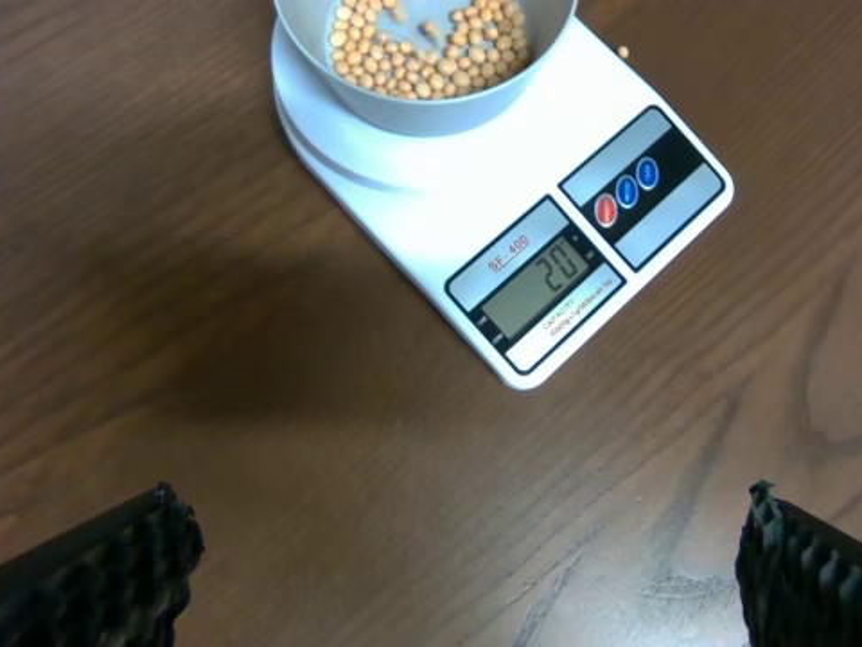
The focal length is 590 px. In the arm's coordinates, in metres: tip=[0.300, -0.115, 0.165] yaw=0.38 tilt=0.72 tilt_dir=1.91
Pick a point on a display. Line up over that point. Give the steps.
Display: pixel (550, 275)
Going straight down, the gripper lands at: (456, 497)
Error right in the picture: about 0.041 m
Error up in the picture: about 0.098 m
Picture right, in the arm's axes = (cos(yaw), sin(yaw)) = (cos(0.38), sin(0.38)) = (0.929, 0.371)
Picture up, in the arm's axes = (-sin(yaw), cos(yaw)) = (-0.371, 0.929)
Move = error right * picture right + error up * picture up = 0.041 * (0.929, 0.371) + 0.098 * (-0.371, 0.929) = (0.002, 0.106) m
New position = tip + move = (0.300, -0.115) + (0.002, 0.106) = (0.302, -0.009) m
Length of the move = sqrt(0.002^2 + 0.106^2) = 0.106 m
Lined up before moving (within 0.02 m)? 0.106 >= 0.02, so no
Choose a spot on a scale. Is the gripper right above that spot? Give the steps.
Scale: pixel (530, 212)
Going straight down, the gripper lands at: (456, 497)
Error right in the picture: about 0.032 m
Error up in the picture: about 0.127 m
Picture right, in the arm's axes = (cos(yaw), sin(yaw)) = (cos(0.38), sin(0.38)) = (0.929, 0.371)
Picture up, in the arm's axes = (-sin(yaw), cos(yaw)) = (-0.371, 0.929)
Move = error right * picture right + error up * picture up = 0.032 * (0.929, 0.371) + 0.127 * (-0.371, 0.929) = (-0.017, 0.130) m
New position = tip + move = (0.300, -0.115) + (-0.017, 0.130) = (0.283, 0.015) m
Length of the move = sqrt((-0.017)^2 + 0.130^2) = 0.131 m
Lined up (within 0.02 m)? 0.131 >= 0.02, so no
